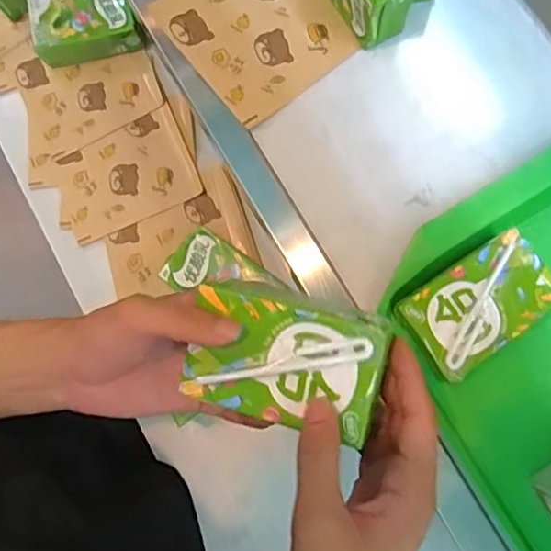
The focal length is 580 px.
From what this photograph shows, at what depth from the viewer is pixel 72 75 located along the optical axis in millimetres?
631

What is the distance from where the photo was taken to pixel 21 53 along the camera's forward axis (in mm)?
641

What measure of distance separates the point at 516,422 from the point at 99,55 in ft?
1.810

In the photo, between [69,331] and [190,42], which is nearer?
[69,331]

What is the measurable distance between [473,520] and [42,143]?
1.878 ft

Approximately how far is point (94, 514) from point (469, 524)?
34.0cm

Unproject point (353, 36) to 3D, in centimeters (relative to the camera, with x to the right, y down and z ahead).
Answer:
(6.9, -21.1, 48.6)

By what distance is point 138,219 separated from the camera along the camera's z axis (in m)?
0.602

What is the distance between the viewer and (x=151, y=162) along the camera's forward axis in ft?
2.006

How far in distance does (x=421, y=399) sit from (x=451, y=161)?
242 millimetres

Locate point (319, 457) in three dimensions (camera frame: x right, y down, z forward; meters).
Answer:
(0.021, 0.086, 0.283)

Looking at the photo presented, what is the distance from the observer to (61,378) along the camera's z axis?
34.4 cm

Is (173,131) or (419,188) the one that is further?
(173,131)

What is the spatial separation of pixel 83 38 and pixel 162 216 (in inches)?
8.22

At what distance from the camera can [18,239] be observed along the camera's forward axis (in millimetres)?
1550

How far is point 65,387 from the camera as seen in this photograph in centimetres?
34.7

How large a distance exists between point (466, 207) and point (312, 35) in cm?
20.7

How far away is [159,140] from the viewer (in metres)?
0.613

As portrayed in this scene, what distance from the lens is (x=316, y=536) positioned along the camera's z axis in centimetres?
27.2

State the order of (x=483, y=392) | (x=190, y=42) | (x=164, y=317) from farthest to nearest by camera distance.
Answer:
(x=190, y=42) → (x=483, y=392) → (x=164, y=317)

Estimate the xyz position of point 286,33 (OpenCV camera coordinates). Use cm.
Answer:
(1.0, -21.6, 49.5)

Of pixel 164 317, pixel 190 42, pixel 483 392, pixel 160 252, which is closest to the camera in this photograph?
pixel 164 317

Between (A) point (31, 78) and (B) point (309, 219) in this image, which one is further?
(A) point (31, 78)
